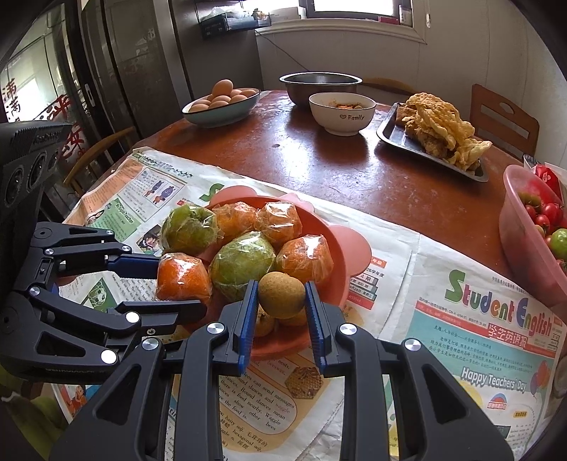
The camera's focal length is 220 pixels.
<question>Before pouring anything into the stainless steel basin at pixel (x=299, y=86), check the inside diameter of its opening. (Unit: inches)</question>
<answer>7</answer>
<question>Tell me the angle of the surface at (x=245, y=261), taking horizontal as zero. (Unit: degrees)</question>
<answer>11</answer>
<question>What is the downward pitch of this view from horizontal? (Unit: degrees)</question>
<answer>49</answer>
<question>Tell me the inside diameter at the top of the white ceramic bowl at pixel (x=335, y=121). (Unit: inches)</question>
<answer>4</answer>
